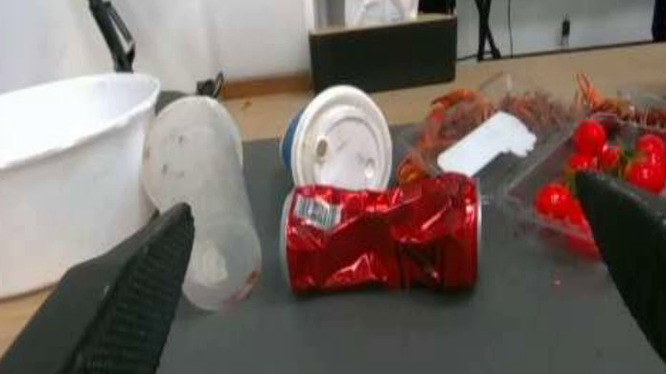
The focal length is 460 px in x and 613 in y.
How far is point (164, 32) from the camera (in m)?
0.814
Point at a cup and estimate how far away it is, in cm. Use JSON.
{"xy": [193, 149], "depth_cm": 36.6}
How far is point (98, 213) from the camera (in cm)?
38.4
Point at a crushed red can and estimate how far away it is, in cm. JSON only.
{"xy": [405, 236], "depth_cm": 30.9}
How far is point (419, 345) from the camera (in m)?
0.284
